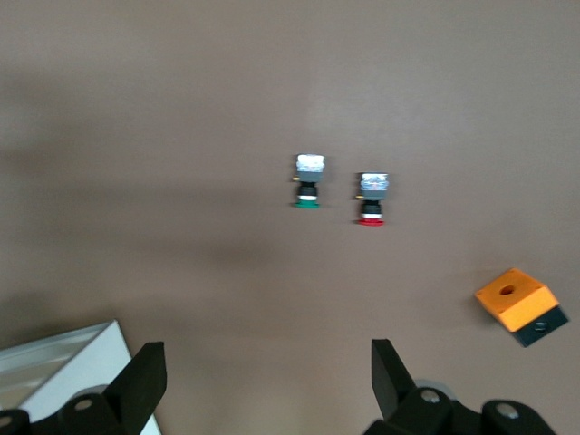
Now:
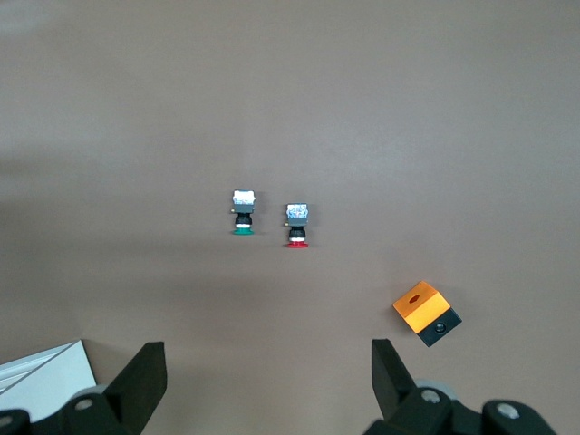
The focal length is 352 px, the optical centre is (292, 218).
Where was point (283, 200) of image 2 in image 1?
[354, 168]
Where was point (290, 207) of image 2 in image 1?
[366, 176]
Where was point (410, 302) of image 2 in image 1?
[502, 293]
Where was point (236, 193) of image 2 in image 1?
[301, 158]
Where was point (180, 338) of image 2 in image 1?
[228, 322]
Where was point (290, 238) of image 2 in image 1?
[363, 214]
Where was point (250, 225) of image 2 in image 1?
[316, 197]
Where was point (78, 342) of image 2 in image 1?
[114, 322]
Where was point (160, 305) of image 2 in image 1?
[206, 285]
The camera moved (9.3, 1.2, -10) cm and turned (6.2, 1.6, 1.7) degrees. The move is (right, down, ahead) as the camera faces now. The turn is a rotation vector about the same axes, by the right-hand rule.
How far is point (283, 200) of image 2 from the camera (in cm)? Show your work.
Match in image 1: (354, 168)
Lens distortion: small
With the camera's turn undone = (354, 168) rotated by (-6.2, -1.6, -1.7) degrees = (342, 205)
Shift in x = 342 - 283 = 59 px
Pixels from centre = 342 - 292 = 50 px
Depth = (focal length × move right - pixels from centre × move ahead) / shift = (352 × 9.3 - 50 × (-10)) / 59 = (3273.6 - (-500)) / 59 = 3773.6 / 59 = 64.0 cm
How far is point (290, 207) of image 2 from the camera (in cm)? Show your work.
Match in image 1: (366, 176)
Lens distortion: small
With the camera's turn undone = (366, 176) rotated by (-6.2, -1.6, -1.7) degrees = (355, 212)
Shift in x = 355 - 290 = 65 px
Pixels from centre = 355 - 292 = 63 px
Depth = (focal length × move right - pixels from centre × move ahead) / shift = (352 × 9.3 - 63 × (-10)) / 65 = (3273.6 - (-630)) / 65 = 3903.6 / 65 = 60.1 cm
